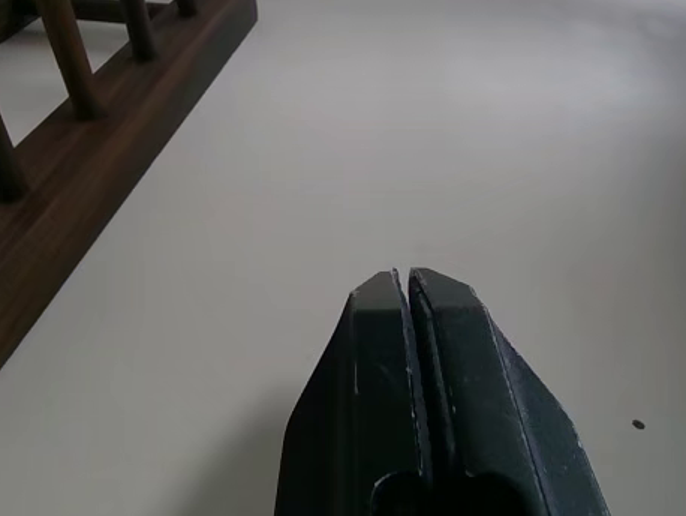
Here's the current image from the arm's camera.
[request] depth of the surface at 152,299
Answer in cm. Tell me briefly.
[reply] The surface at 152,299 has a depth from the camera of 14.0 centimetres.
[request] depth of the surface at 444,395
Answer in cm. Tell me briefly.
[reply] The surface at 444,395 has a depth from the camera of 6.7 centimetres.
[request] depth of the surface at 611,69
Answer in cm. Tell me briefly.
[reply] The surface at 611,69 has a depth from the camera of 22.0 centimetres.
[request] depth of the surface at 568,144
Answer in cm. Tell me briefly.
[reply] The surface at 568,144 has a depth from the camera of 18.4 centimetres.
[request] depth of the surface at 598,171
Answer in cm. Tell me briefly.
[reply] The surface at 598,171 has a depth from the camera of 17.4 centimetres.
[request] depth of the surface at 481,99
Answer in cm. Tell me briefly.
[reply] The surface at 481,99 has a depth from the camera of 20.4 centimetres.
